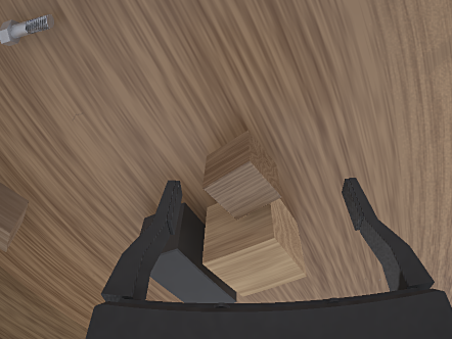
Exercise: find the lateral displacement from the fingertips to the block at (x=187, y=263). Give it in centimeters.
left 4.6
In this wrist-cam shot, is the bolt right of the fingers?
no
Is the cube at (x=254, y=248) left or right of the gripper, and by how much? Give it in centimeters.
left 0.5
